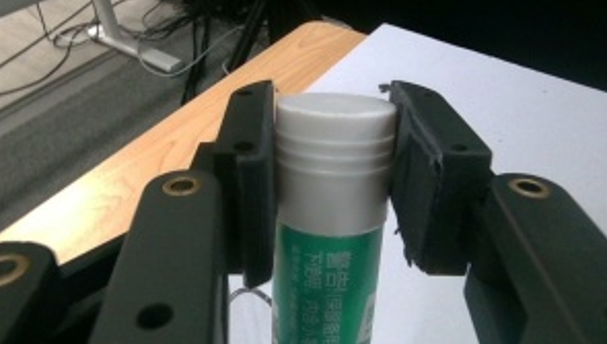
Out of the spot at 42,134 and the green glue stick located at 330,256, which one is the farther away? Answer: That would be the spot at 42,134.
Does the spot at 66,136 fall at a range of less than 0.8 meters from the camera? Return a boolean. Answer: False
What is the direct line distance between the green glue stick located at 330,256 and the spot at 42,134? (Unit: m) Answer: They're about 1.51 meters apart.
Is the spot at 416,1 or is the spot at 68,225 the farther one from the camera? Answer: The spot at 416,1 is further.
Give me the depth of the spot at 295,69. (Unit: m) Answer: It's 0.48 meters away.
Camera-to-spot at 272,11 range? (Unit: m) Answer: It's about 1.41 meters away.
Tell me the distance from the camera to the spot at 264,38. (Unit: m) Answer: 1.52 meters from the camera.
